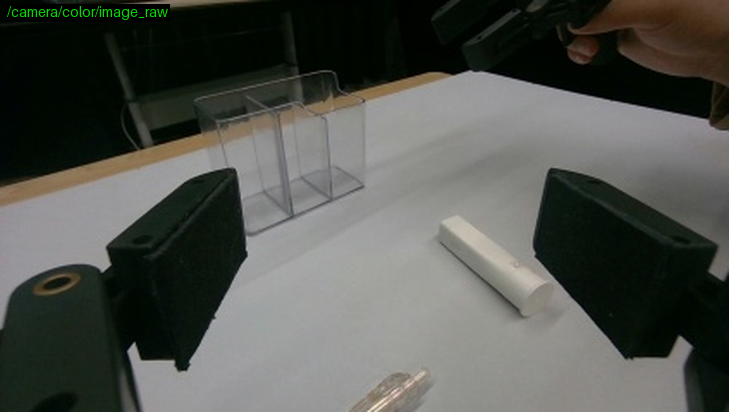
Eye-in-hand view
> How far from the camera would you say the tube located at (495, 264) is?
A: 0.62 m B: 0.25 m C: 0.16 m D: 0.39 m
B
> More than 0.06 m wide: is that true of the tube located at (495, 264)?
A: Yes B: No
B
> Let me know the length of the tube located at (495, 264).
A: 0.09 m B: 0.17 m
A
